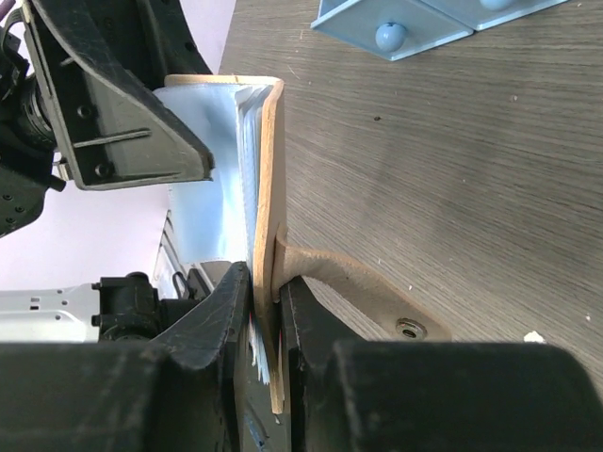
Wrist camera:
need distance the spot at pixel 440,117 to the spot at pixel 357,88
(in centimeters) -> It comes to 9.9cm.
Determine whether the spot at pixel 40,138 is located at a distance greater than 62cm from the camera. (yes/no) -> no
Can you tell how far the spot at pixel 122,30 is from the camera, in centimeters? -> The spot at pixel 122,30 sits about 20.0cm away.
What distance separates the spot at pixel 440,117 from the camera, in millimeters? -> It's about 278mm away.
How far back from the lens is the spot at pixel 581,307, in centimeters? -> 19.9cm, roughly.
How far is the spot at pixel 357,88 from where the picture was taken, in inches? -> 13.9in from the camera.
